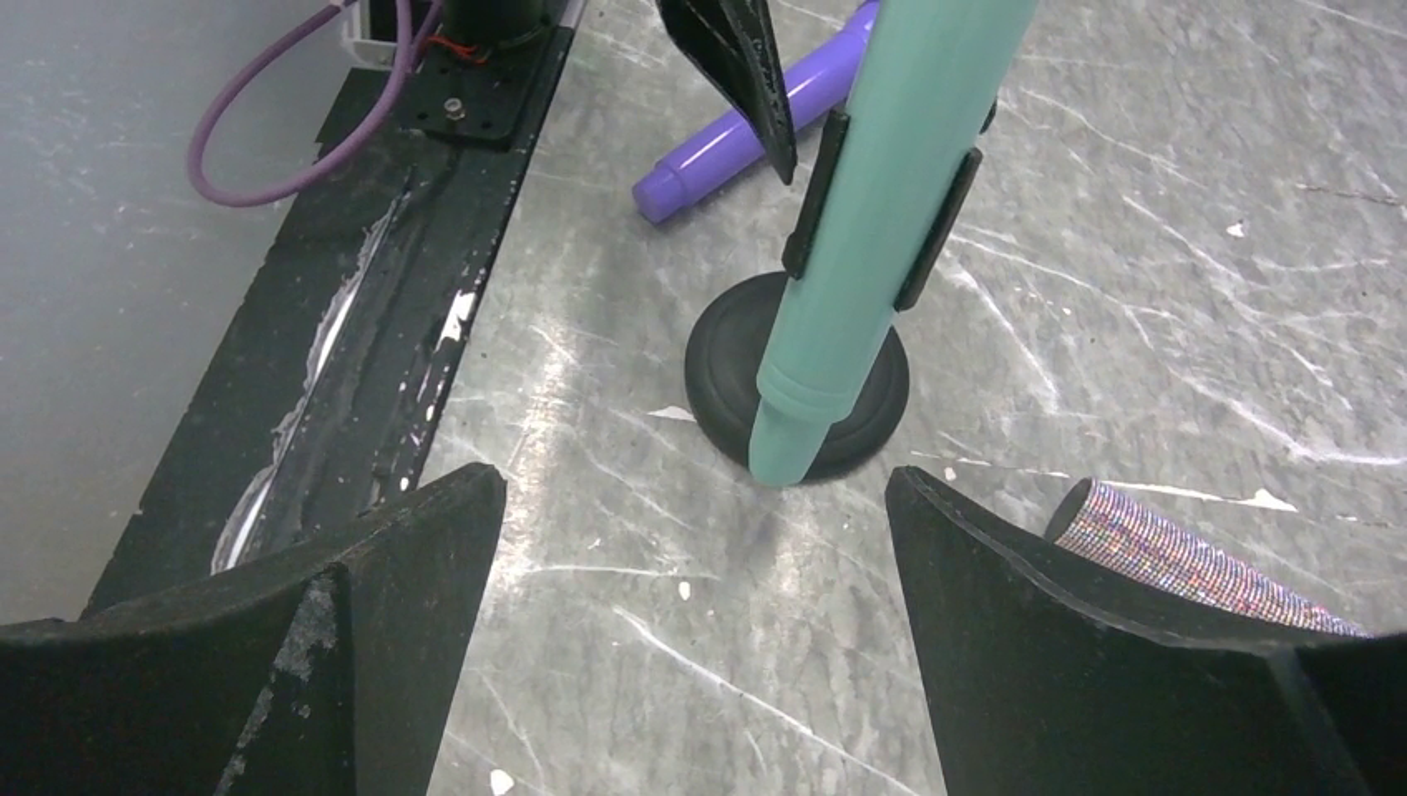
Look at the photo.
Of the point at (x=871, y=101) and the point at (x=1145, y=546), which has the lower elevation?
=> point at (x=1145, y=546)
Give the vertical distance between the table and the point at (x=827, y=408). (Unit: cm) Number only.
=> 13.5
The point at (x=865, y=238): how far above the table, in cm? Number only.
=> 18.6
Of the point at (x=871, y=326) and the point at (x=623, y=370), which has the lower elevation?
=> point at (x=623, y=370)
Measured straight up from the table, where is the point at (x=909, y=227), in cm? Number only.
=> 18.9
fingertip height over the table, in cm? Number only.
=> 19.0
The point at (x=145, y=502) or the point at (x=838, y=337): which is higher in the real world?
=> point at (x=838, y=337)
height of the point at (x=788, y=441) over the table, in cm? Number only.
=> 11.7
